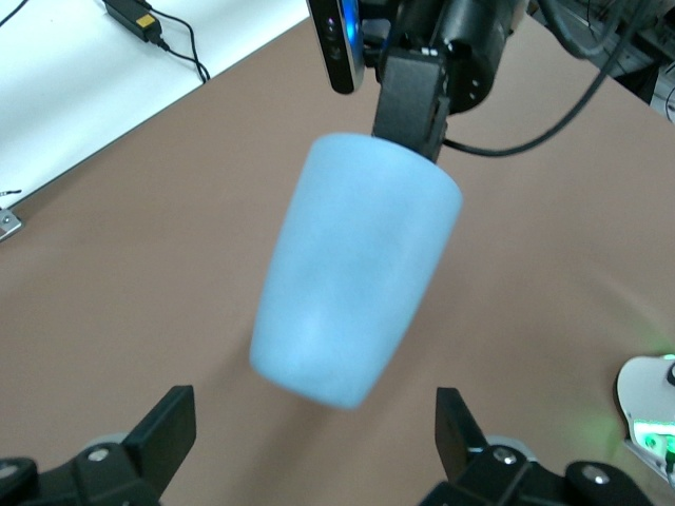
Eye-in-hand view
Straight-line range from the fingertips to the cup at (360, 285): two inches.
